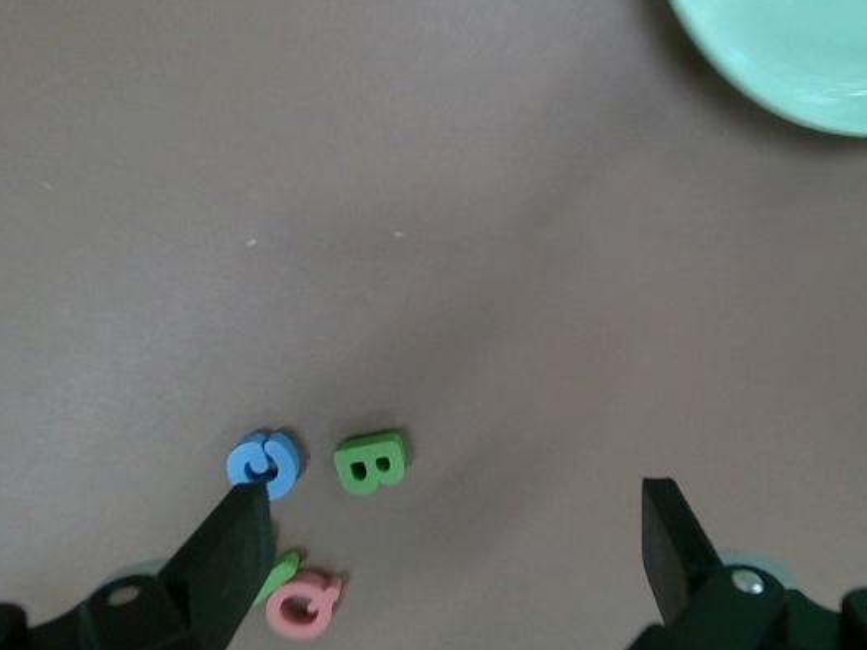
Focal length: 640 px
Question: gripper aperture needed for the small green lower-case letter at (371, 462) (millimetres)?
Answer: Just about 32mm.

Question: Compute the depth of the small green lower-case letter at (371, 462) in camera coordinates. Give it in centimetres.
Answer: Maybe 29.5cm.

